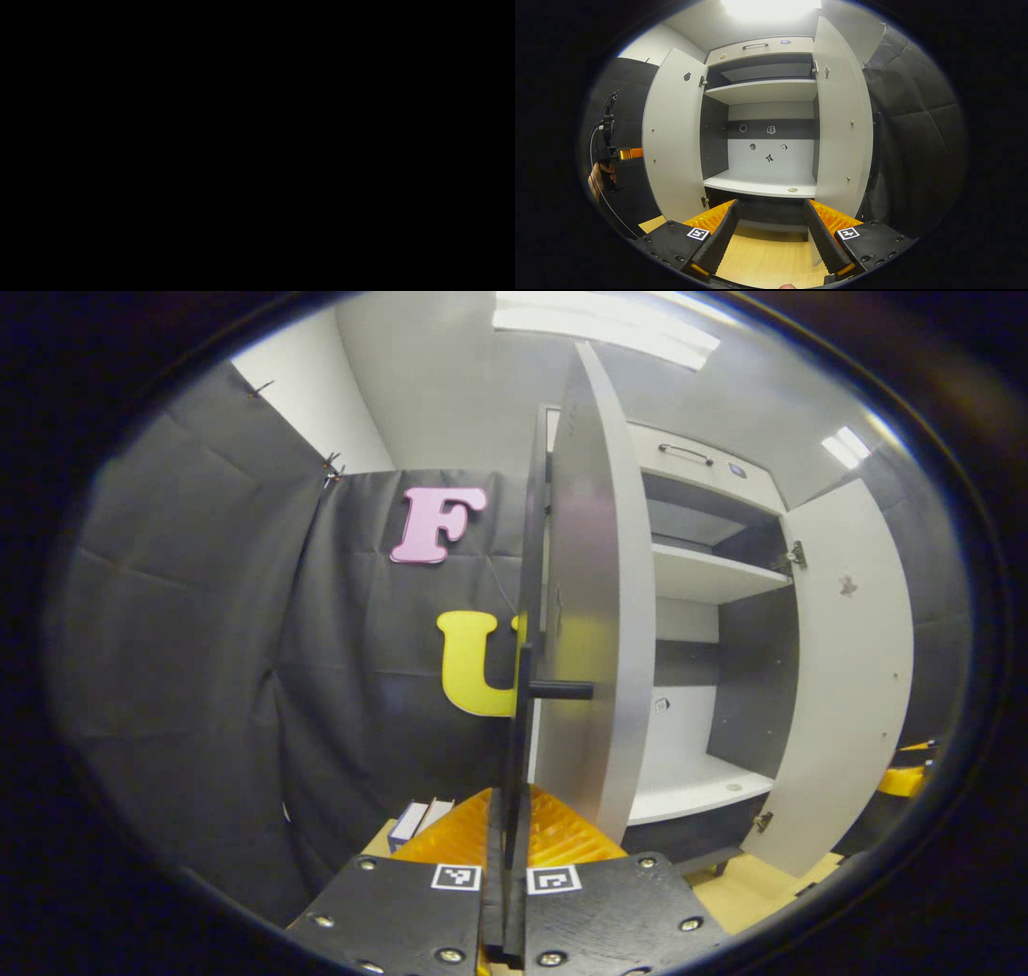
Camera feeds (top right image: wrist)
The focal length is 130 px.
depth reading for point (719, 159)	0.675 metres.
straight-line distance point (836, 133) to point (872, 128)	0.128 metres.
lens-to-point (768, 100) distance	0.654 metres.
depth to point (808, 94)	0.531 metres.
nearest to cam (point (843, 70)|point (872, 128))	Point (872, 128).
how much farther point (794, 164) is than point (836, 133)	0.474 metres.
